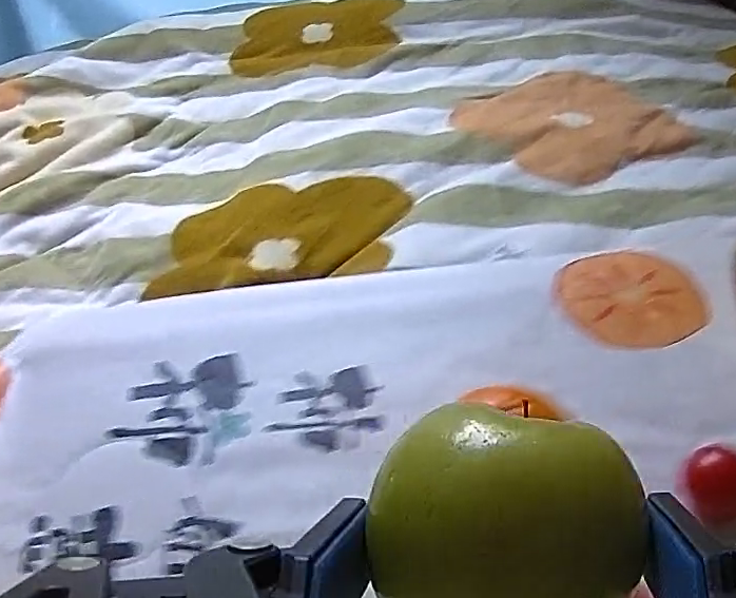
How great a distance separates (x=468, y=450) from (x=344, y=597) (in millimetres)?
32

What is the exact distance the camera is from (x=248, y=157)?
37.44 inches

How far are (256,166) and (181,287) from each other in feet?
0.703

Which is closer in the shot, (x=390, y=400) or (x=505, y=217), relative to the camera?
(x=390, y=400)

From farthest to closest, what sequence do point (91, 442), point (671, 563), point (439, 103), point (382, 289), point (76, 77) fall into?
point (76, 77), point (439, 103), point (382, 289), point (91, 442), point (671, 563)

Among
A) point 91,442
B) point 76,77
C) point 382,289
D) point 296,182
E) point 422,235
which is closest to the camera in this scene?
point 91,442

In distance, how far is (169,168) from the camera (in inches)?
37.91

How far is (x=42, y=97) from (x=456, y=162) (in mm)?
662

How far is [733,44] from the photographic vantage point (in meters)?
1.139

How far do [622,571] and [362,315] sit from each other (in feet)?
0.993

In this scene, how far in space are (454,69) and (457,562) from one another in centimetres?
103.6

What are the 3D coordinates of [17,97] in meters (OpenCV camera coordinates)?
(-0.550, -0.308, 1.104)

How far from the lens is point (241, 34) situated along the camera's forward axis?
123.0 cm

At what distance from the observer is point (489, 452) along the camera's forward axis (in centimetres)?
12.6

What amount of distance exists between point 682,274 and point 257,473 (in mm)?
257

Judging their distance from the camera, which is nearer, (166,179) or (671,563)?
(671,563)

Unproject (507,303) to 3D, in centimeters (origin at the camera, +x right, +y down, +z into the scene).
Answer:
(7.4, 0.2, 41.4)

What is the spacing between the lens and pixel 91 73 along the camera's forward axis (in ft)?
3.842

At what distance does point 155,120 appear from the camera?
1.056 meters

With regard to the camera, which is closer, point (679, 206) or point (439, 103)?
point (679, 206)

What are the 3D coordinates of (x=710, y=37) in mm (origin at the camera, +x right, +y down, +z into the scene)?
(547, -441, 1158)

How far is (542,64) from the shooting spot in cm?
107.2

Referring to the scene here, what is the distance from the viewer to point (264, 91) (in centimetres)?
109.0
